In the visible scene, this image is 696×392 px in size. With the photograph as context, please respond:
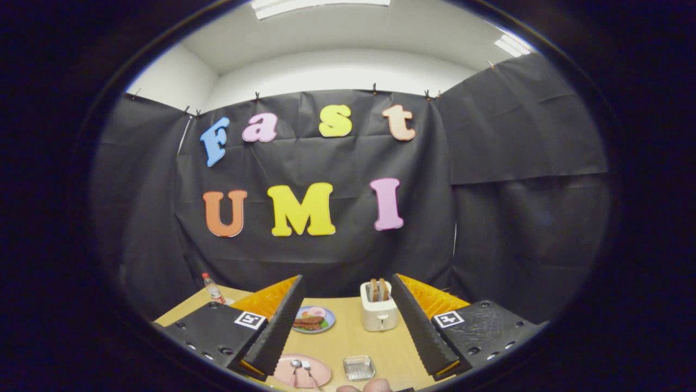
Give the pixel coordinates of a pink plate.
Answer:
[321,374]

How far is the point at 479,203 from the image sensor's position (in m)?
0.738

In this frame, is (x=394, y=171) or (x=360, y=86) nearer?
(x=394, y=171)

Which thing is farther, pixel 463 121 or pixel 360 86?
pixel 360 86

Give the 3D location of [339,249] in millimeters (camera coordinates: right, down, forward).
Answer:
(-69, 296, 865)

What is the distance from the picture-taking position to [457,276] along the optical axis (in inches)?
32.82

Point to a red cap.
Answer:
[206,276]

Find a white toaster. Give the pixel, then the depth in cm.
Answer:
[379,313], 43.5 cm

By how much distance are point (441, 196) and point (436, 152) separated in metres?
0.309

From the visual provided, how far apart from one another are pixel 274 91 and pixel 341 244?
1329 millimetres

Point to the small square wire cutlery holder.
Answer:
(359,367)

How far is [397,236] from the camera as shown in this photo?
0.917 m

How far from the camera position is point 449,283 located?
0.895 m

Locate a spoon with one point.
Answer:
(295, 366)

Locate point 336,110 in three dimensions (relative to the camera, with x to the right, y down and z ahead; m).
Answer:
(-0.101, -0.621, 0.936)

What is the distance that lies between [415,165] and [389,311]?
0.819 metres

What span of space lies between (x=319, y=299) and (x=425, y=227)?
709mm

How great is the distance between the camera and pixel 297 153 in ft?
2.897

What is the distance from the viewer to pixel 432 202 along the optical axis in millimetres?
909

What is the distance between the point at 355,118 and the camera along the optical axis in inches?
37.20

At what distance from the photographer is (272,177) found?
33.87 inches

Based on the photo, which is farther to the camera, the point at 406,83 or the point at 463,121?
the point at 406,83
